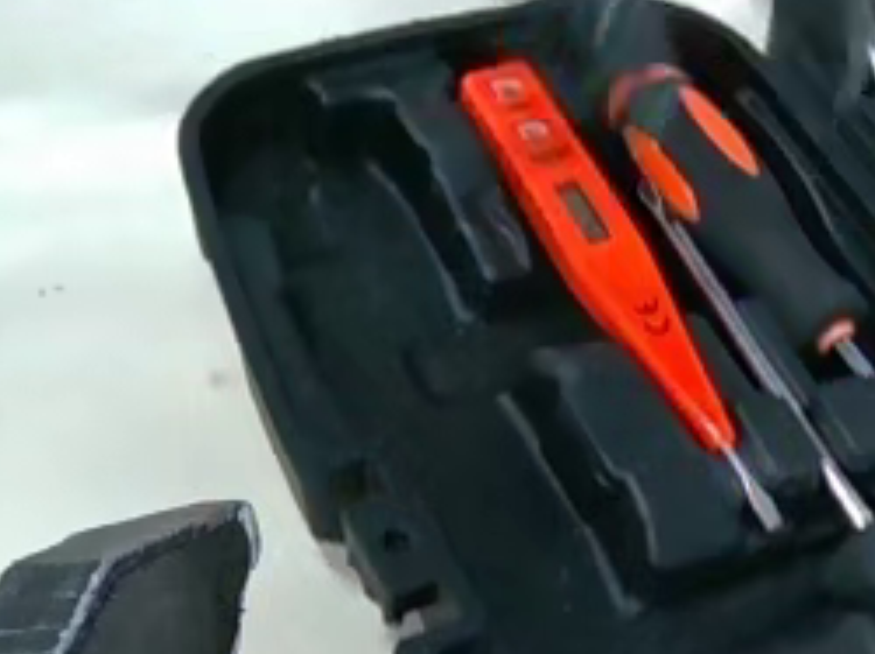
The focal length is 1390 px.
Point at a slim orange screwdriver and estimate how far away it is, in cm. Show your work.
Location: (575, 211)
Endpoints: (593, 321), (664, 276)
Size in pixels = sqrt((664 - 593)**2 + (321 - 276)**2) = 84 px
True size ~ 1.8 cm
Depth = focal length * true size / size in pixels = 1390 * 1.8 / 84 = 29.8 cm
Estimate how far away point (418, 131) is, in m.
0.30
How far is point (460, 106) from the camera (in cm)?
30.5
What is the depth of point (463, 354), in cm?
27.5
